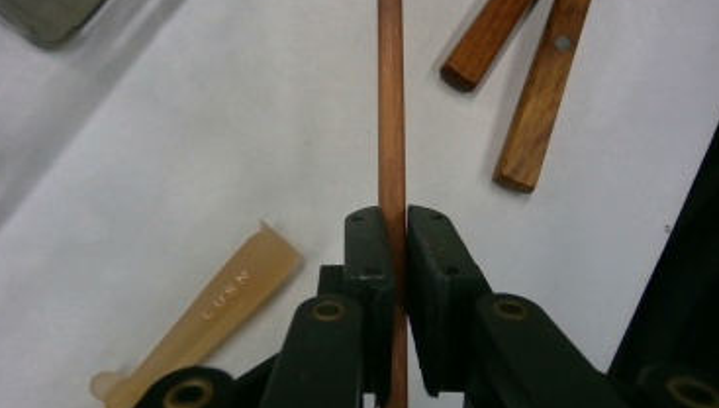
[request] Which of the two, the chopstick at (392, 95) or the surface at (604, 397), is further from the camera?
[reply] the chopstick at (392, 95)
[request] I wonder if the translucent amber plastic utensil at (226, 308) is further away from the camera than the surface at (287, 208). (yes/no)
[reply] no
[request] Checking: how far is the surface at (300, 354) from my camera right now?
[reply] 5.9 cm
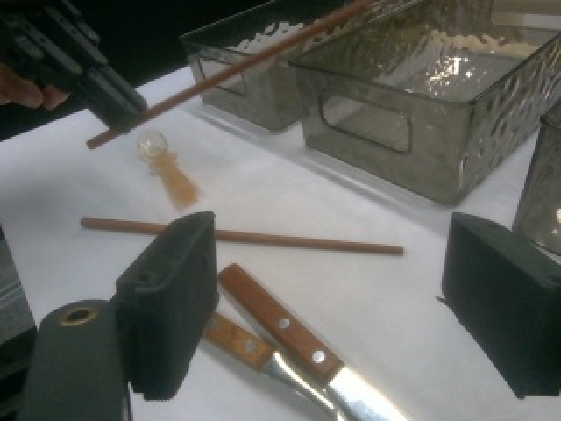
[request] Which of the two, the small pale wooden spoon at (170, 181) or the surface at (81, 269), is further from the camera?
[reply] the small pale wooden spoon at (170, 181)
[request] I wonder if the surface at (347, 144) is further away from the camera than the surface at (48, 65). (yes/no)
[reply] yes
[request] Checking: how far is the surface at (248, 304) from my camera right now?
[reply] 21.2 cm
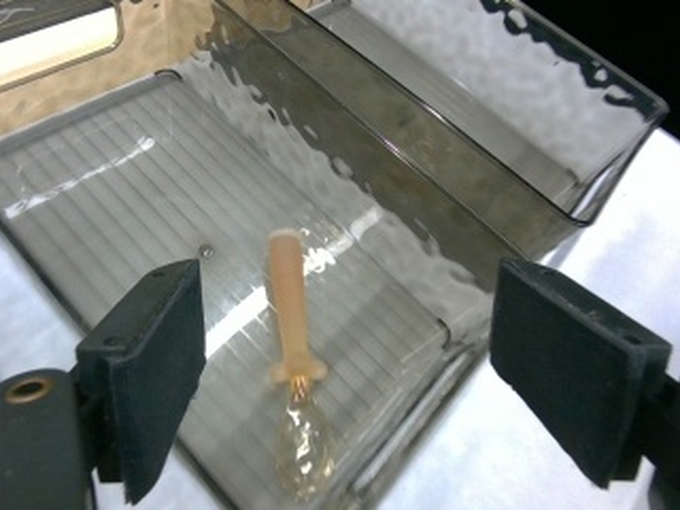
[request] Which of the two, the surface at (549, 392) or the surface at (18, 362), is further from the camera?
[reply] the surface at (18, 362)
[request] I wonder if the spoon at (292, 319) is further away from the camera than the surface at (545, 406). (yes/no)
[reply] yes
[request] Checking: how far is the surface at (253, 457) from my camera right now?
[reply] 20.5 cm
